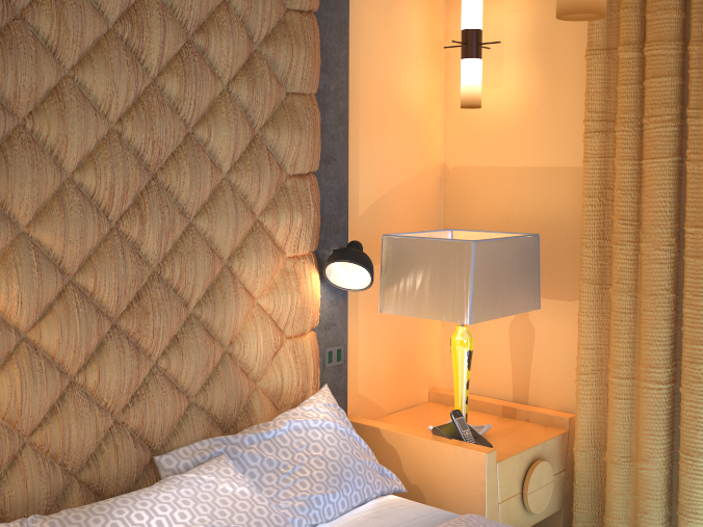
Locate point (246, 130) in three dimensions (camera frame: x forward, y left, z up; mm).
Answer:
(3094, 352, 449)

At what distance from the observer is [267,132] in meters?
3.19

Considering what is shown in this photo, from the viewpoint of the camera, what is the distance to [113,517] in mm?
2553

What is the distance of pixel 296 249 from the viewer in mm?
3330

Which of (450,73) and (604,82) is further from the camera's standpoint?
(450,73)

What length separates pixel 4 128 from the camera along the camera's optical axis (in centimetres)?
245

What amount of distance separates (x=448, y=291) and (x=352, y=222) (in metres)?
0.57

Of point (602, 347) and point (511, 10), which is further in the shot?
point (511, 10)

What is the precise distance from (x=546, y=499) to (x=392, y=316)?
0.96 m

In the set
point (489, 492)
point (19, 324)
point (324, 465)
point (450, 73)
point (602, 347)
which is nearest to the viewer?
point (19, 324)

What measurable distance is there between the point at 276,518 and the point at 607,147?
5.98ft

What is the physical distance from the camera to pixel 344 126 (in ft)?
11.6

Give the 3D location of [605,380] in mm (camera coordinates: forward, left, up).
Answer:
(3530, -971, -448)

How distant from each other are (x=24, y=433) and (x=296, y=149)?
4.34 feet

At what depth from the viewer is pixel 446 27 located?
13.3 feet

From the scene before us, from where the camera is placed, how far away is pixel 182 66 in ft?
9.42

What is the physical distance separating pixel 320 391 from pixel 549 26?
174cm

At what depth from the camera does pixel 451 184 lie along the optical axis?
13.4ft

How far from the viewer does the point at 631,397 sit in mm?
3411

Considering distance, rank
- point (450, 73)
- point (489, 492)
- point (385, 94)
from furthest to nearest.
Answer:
point (450, 73) → point (385, 94) → point (489, 492)

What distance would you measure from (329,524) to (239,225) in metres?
1.02

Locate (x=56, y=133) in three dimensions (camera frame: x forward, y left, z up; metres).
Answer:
(2.56, 0.82, 0.36)

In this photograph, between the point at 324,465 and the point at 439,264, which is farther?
the point at 439,264
